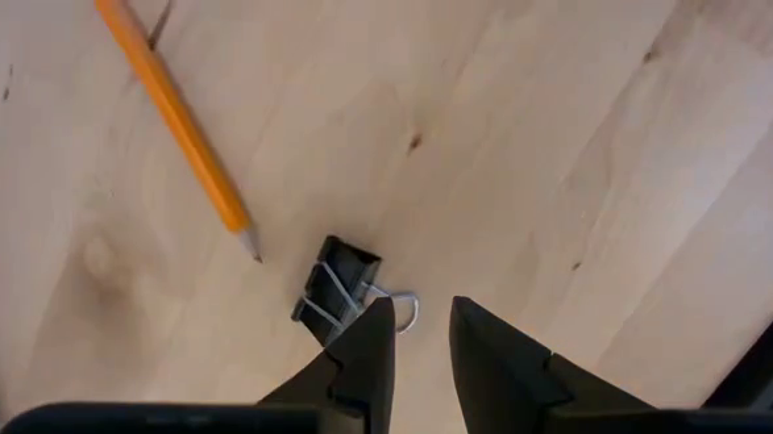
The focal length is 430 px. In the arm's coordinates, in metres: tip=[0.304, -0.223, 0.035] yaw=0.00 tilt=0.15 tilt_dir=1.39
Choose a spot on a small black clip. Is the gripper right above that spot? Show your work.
Small black clip: pixel (337, 288)
Going straight down, the gripper lands at: (398, 272)
Error right in the picture ≈ -0.020 m
Error up in the picture ≈ -0.004 m
Picture right, in the arm's axes = (cos(yaw), sin(yaw)) = (cos(0.00), sin(0.00)) = (1.000, 0.000)
Picture up, in the arm's axes = (-sin(yaw), cos(yaw)) = (0.000, 1.000)
Move = error right * picture right + error up * picture up = -0.020 * (1.000, 0.000) + (-0.004) * (0.000, 1.000) = (-0.020, -0.004) m
New position = tip + move = (0.304, -0.223) + (-0.020, -0.004) = (0.284, -0.227) m
Distance to move = sqrt((-0.020)^2 + (-0.004)^2) = 0.02040 m
Lined up (within 0.02 m)? 0.02040 >= 0.02, so no
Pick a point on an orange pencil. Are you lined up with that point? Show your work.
Orange pencil: pixel (178, 116)
Going straight down, the gripper lands at: (398, 272)
Error right in the picture ≈ -0.069 m
Error up in the picture ≈ 0.053 m
Picture right, in the arm's axes = (cos(yaw), sin(yaw)) = (cos(0.00), sin(0.00)) = (1.000, 0.000)
Picture up, in the arm's axes = (-sin(yaw), cos(yaw)) = (0.000, 1.000)
Move = error right * picture right + error up * picture up = -0.069 * (1.000, 0.000) + 0.053 * (0.000, 1.000) = (-0.069, 0.053) m
New position = tip + move = (0.304, -0.223) + (-0.069, 0.053) = (0.235, -0.170) m
Distance to move = sqrt((-0.069)^2 + 0.053^2) = 0.087 m
Lined up (within 0.02 m)? 0.087 >= 0.02, so no
